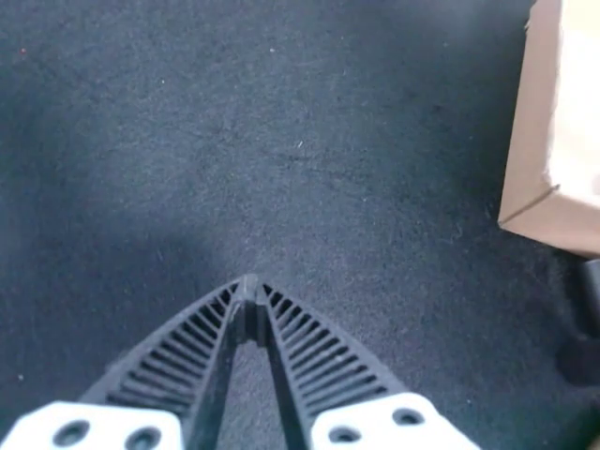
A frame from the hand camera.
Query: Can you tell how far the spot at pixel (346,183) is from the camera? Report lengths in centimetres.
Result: Approximately 19.2 cm
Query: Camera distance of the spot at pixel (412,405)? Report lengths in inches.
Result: Approximately 3.1 in
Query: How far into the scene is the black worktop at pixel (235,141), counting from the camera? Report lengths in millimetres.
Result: Approximately 195 mm
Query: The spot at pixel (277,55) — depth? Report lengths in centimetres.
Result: Approximately 21.7 cm
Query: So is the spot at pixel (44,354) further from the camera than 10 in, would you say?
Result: No
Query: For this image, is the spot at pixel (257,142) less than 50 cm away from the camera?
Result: Yes
